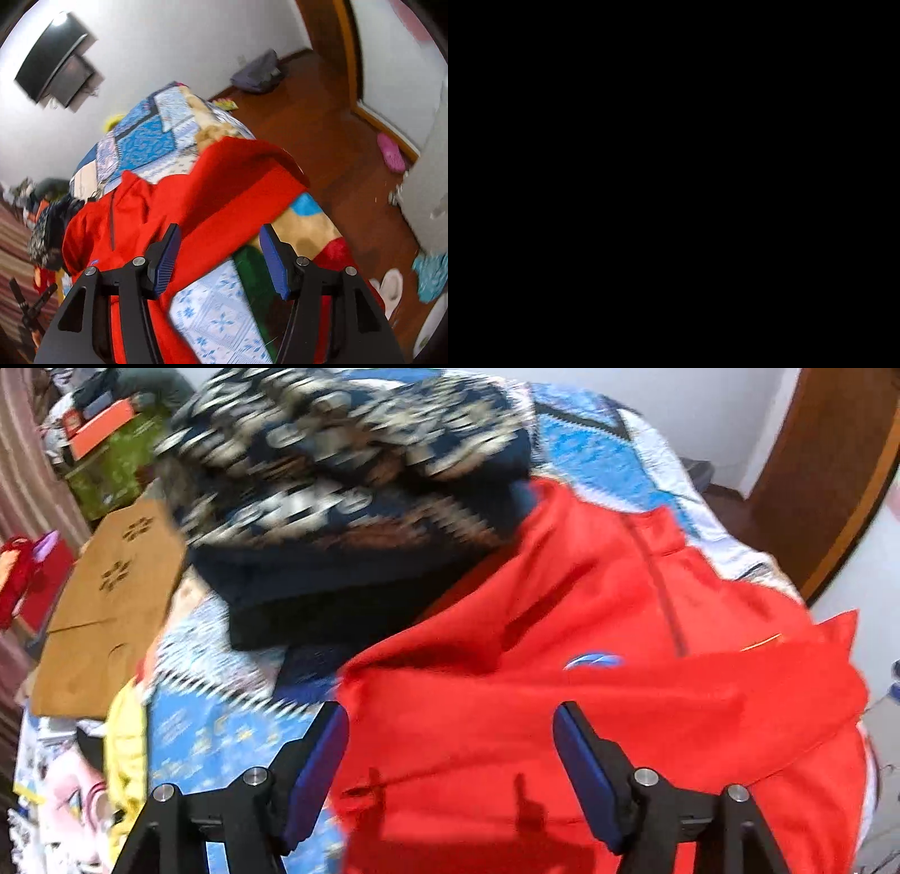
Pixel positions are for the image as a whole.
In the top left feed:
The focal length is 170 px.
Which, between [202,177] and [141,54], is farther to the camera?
[141,54]

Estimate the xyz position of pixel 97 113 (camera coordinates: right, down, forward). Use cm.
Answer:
(-103.3, -61.1, 111.2)

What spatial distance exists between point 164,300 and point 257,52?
1.799 meters

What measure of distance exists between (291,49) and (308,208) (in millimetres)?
1914

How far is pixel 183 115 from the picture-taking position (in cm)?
54.6

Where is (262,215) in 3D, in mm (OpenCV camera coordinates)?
(52, 36, 200)

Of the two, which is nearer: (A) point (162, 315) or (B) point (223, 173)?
(A) point (162, 315)

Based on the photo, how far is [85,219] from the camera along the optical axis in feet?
1.195

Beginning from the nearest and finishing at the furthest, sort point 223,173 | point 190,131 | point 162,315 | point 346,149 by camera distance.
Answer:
point 162,315, point 223,173, point 190,131, point 346,149

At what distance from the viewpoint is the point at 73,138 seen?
1129 millimetres

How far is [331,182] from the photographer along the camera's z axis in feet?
2.269

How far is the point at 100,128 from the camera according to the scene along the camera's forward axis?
1.212 metres

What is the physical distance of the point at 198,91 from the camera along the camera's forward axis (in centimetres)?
136.6

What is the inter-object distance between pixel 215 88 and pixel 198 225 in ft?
4.943

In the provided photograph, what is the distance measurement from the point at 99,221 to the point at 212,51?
4.789ft

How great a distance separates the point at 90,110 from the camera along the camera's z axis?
3.489 feet

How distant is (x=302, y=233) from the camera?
6.71 inches
